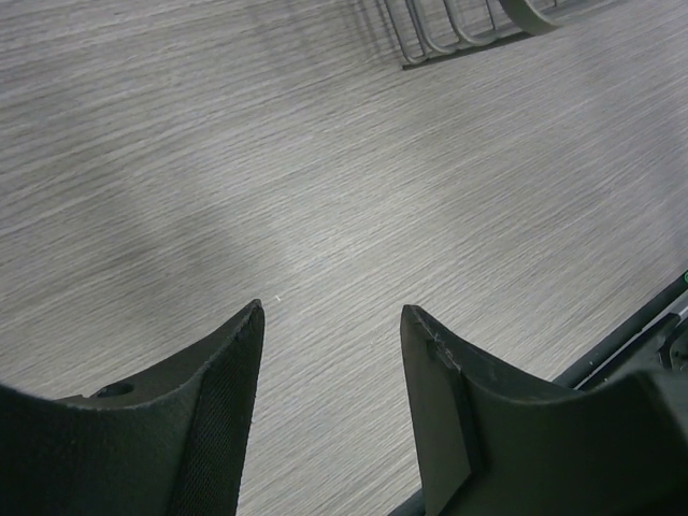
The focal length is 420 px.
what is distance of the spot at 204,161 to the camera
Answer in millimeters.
About 216 millimeters.

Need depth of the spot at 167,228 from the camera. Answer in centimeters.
About 21.1 centimeters.

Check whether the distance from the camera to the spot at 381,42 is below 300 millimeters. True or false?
True.

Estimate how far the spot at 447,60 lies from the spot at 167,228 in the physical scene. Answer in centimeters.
About 20.4 centimeters.

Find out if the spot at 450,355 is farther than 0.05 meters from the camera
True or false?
True.

